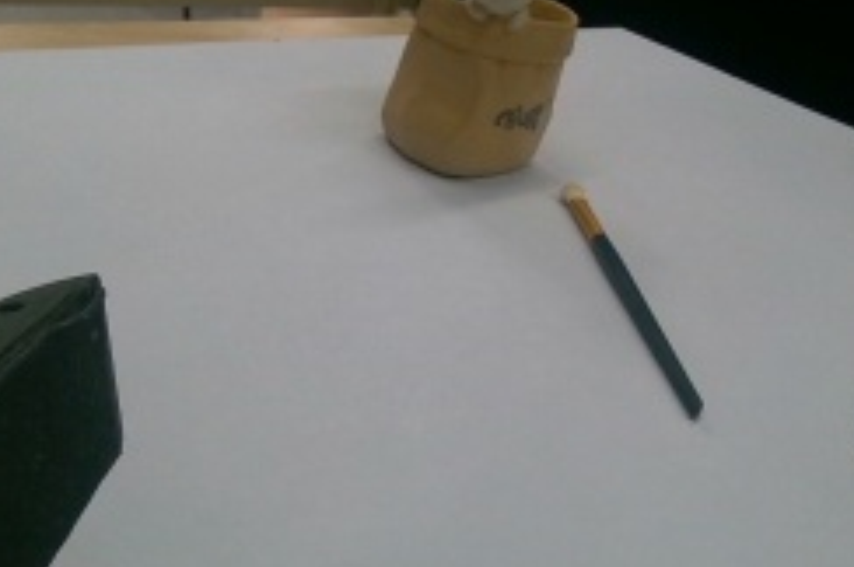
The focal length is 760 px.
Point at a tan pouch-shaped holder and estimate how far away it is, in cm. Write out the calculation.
Location: (467, 106)
Edges: (446, 172), (497, 19)
Apparent size = sqrt((497 - 446)^2 + (172 - 19)^2) = 161 px
Real size: about 7.1 cm
Distance = focal length * real size / apparent size = 760 * 7.1 / 161 = 33.5 cm
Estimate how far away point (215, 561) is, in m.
0.171
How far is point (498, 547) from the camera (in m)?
0.191
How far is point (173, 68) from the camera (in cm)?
40.6
